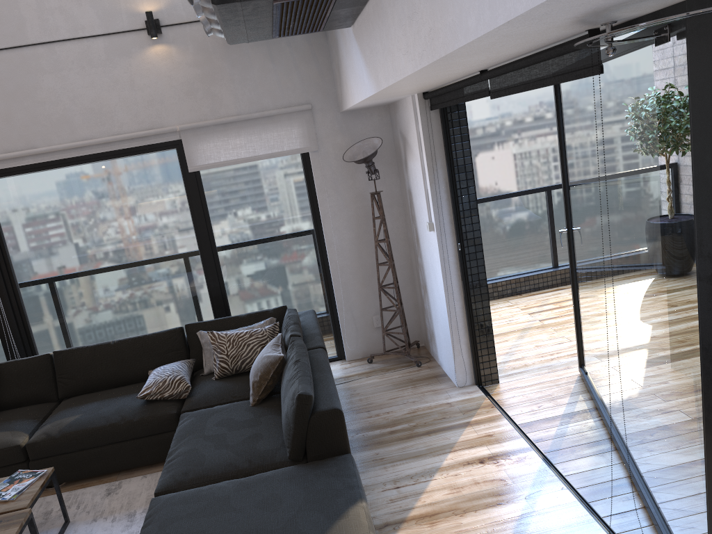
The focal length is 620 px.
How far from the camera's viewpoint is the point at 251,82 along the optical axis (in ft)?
15.6

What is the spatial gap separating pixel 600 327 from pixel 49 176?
411cm

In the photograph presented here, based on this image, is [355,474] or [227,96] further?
[227,96]

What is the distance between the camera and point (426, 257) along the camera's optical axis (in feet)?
15.1

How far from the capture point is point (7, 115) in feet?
15.0

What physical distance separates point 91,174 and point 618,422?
4.10 m

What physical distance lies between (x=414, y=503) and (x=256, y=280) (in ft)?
8.40

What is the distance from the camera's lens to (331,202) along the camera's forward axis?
5.02 m

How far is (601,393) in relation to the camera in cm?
370

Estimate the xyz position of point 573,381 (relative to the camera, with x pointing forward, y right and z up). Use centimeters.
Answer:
(428, 151, -73)

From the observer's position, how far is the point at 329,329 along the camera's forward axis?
532cm

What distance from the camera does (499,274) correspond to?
257 inches

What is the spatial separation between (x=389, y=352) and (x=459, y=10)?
362cm

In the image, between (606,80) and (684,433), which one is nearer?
(684,433)

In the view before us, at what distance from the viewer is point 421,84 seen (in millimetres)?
3142

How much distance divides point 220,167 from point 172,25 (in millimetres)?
1089

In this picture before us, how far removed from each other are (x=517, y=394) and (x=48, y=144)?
3893 mm

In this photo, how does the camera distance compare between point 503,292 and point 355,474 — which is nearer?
point 355,474

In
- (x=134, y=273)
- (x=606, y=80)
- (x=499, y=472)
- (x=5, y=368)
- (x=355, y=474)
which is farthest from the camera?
(x=134, y=273)

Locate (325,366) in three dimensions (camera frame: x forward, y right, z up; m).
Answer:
(3.61, -0.18, -0.53)

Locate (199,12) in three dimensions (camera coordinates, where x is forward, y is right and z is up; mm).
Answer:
(2868, -729, 1230)

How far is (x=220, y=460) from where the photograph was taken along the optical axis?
3.14 metres

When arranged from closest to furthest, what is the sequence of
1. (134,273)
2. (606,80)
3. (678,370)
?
(678,370)
(606,80)
(134,273)
